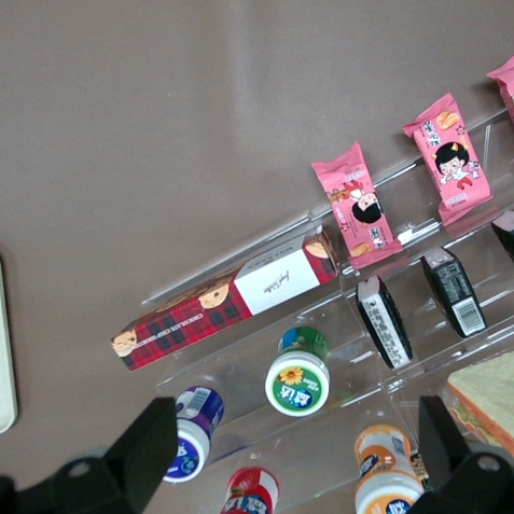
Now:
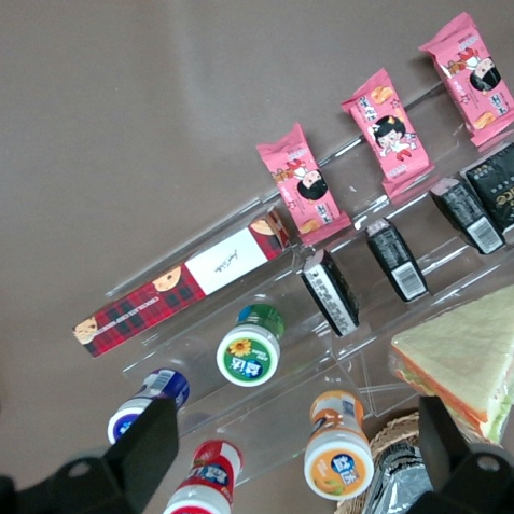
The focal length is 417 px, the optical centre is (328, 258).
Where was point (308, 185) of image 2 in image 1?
[364, 208]
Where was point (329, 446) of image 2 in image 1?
[384, 490]
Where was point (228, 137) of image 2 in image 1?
[279, 151]
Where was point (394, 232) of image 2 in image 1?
[458, 265]
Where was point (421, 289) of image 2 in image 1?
[481, 326]
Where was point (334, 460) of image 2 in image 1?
[390, 506]
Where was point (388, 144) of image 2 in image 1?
[449, 172]
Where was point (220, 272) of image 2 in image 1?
[269, 292]
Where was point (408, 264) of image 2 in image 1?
[470, 299]
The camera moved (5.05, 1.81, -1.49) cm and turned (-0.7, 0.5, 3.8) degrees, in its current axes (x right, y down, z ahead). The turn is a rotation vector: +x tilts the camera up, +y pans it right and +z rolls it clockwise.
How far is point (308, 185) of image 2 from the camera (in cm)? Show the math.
In image 1: (364, 208)
Lens distortion: small
Without the rotation = (364, 208) rotated by (0.7, -0.5, -3.8) degrees = (357, 201)
Shift in x = 357 - 308 = 49 px
Pixels from centre = 357 - 328 = 29 px
Depth = (focal length * move right - pixels from centre * move ahead) / shift = (417 * 5.05 - 29 * (-1.49)) / 49 = (2105.85 - (-43.21)) / 49 = 2149.06 / 49 = 43.9 cm
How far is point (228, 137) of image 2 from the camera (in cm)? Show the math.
In image 1: (279, 151)
Lens distortion: small
Without the rotation = (279, 151) rotated by (0.7, -0.5, -3.8) degrees = (268, 149)
Shift in x = 268 - 228 = 40 px
Pixels from centre = 268 - 328 = -60 px
Depth = (focal length * move right - pixels from centre * move ahead) / shift = (417 * 5.05 - (-60) * (-1.49)) / 40 = (2105.85 - 89.4) / 40 = 2016.45 / 40 = 50.4 cm
